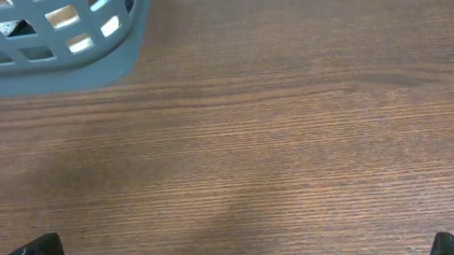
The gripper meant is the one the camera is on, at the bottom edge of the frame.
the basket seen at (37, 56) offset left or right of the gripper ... left by 160 millimetres
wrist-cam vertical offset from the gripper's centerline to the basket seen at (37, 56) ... up by 10 millimetres
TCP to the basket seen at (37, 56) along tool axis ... 182 millimetres
